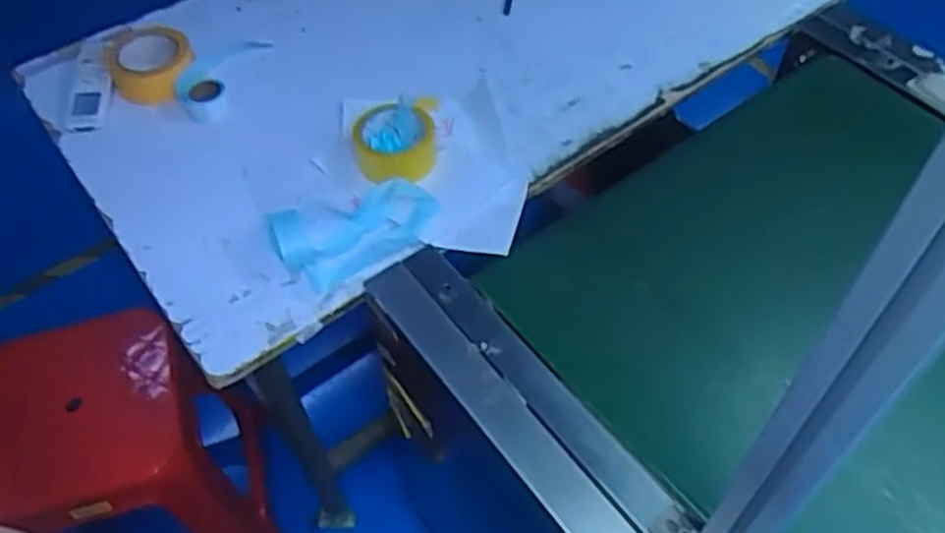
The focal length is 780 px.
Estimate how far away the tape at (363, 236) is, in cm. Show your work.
Endpoints: (276, 251), (438, 206)
Real span ≈ 19.3 cm
Apparent span = √((438 - 276)² + (251 - 206)²) = 168 px
Distance = focal length · real span / apparent span = 780 · 19.3 / 168 = 89.6 cm
